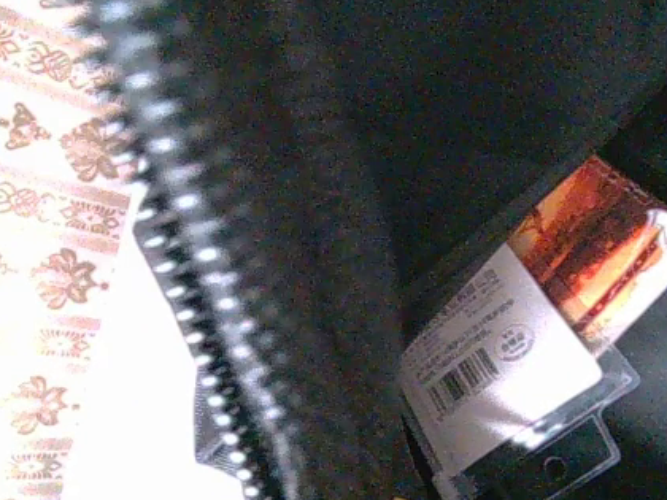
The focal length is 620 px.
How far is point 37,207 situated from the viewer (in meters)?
0.644

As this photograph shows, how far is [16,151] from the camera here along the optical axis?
0.623 metres

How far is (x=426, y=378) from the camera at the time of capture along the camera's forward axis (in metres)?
0.267

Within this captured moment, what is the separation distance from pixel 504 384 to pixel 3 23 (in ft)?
1.923

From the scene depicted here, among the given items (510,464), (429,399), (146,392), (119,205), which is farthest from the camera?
(119,205)

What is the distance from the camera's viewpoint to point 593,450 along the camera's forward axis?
0.226 m

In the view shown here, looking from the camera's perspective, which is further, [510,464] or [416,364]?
[416,364]

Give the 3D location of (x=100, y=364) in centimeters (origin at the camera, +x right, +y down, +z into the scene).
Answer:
(-23.0, 11.3, 60.9)

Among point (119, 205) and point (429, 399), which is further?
point (119, 205)

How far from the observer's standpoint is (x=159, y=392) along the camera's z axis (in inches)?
20.49

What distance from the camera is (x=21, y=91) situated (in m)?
0.619

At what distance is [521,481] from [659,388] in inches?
2.50

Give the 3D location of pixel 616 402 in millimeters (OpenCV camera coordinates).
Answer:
(109, 59, 232)

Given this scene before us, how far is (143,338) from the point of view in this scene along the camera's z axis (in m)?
0.558

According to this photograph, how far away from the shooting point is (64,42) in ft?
2.094

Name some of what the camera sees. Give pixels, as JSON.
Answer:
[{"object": "clear plastic packet", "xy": [516, 372]}]

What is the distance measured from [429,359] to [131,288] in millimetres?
401

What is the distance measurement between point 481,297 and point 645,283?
0.063 metres
